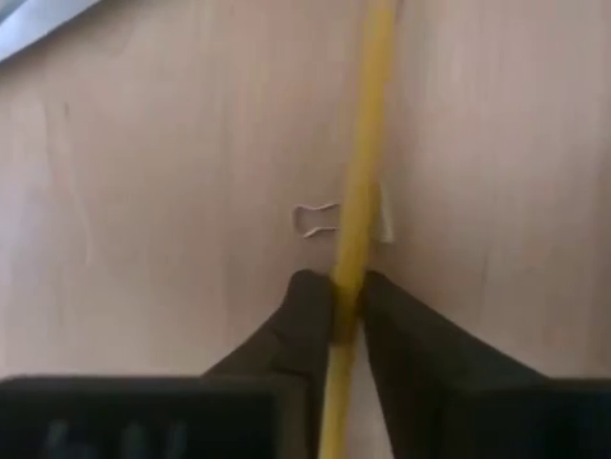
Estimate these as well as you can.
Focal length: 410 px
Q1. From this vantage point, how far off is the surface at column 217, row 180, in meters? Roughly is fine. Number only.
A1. 0.09

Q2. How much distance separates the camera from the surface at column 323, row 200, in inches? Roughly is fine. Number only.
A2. 4

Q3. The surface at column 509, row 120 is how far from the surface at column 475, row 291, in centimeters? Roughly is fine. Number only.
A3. 4

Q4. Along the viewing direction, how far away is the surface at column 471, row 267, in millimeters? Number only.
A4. 89

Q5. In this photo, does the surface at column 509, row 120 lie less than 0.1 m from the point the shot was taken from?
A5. yes

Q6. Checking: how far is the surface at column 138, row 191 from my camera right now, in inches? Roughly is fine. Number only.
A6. 4

